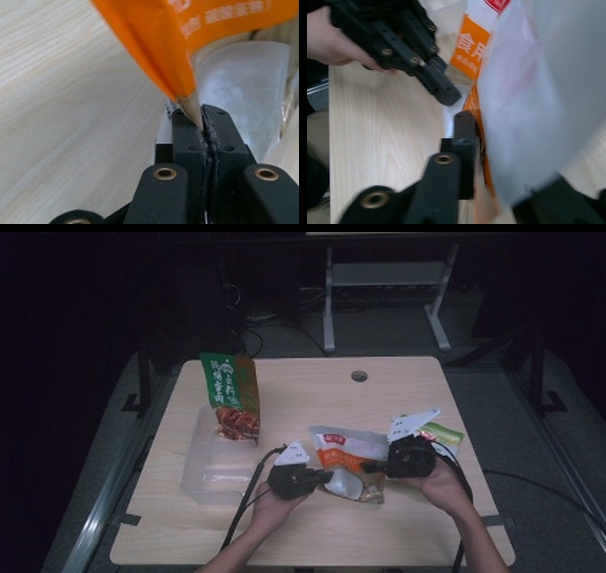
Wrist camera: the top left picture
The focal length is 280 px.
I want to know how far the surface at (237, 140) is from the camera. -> 8.5 centimeters, roughly.
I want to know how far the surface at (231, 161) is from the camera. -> 7.9 centimeters, roughly.
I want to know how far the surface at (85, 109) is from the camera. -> 19.1 centimeters, roughly.
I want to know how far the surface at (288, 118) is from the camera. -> 20.7 centimeters, roughly.
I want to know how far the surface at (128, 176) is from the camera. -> 16.3 centimeters, roughly.
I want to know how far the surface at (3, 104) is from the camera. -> 18.5 centimeters, roughly.
